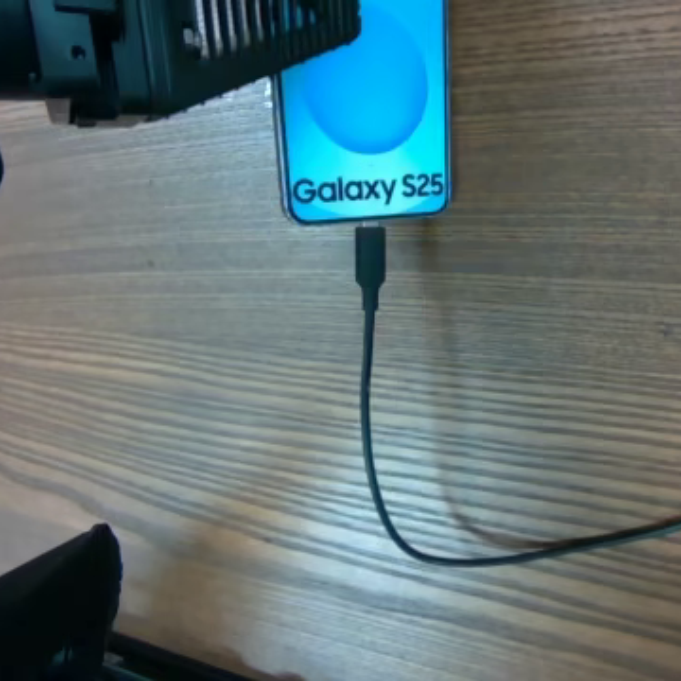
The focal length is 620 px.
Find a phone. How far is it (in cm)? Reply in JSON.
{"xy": [360, 97], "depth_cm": 24.0}
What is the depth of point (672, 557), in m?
0.261
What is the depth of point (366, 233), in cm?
26.7
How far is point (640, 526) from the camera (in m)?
0.264
